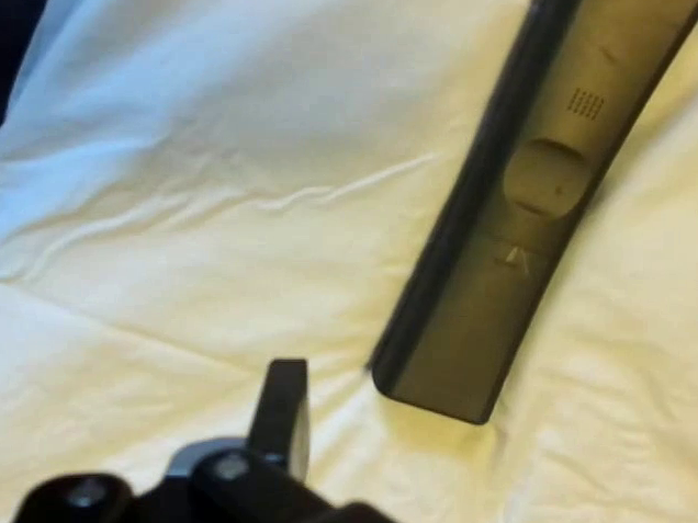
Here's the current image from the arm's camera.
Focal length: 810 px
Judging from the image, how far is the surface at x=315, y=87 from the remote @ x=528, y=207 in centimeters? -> The distance of the surface at x=315, y=87 from the remote @ x=528, y=207 is about 9.1 centimetres.
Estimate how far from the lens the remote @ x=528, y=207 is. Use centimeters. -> In this image, the depth of the remote @ x=528, y=207 is roughly 30.4 centimetres.
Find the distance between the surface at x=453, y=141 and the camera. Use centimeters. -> The photo places the surface at x=453, y=141 at a depth of 30.5 centimetres.
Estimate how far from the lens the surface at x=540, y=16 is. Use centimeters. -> From the lens, the surface at x=540, y=16 is about 28.7 centimetres away.
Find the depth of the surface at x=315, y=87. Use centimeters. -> In camera coordinates, the surface at x=315, y=87 has a depth of 28.9 centimetres.
